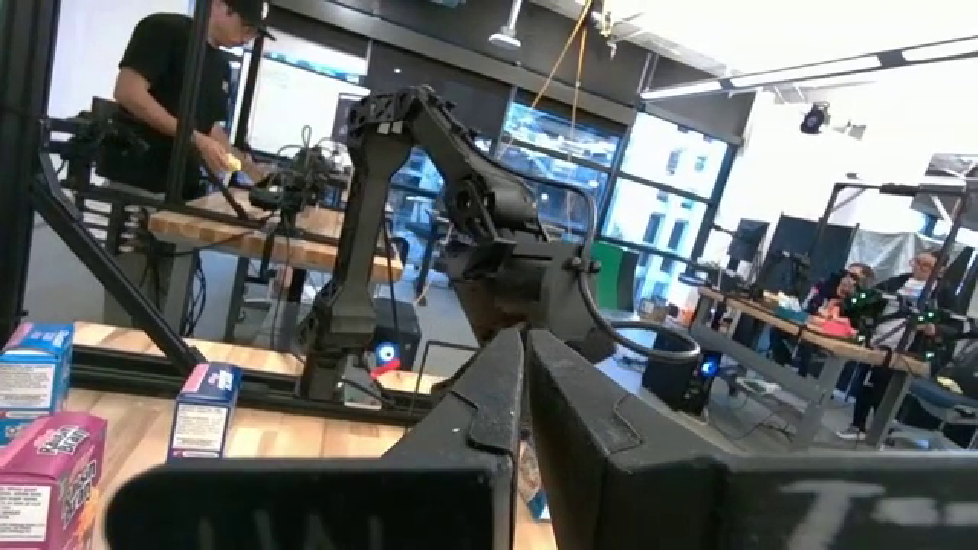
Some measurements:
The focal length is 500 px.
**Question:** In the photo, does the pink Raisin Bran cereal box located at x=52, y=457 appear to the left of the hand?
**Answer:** yes

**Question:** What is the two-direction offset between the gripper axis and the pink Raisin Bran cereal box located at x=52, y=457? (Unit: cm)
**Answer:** Move 28.4 centimetres to the left and 16.3 centimetres down.

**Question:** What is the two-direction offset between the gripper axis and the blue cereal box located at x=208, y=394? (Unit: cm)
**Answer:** The in-plane displacement from the gripper axis to the blue cereal box located at x=208, y=394 amounts to 25.3 centimetres to the left and 19.6 centimetres down.

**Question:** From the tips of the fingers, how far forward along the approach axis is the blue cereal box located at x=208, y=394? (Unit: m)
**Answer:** Looks like 0.269 metres.

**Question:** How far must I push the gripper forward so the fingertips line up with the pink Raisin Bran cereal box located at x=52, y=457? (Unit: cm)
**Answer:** It's 15.3 centimetres.

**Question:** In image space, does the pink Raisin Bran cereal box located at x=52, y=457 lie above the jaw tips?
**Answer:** No.

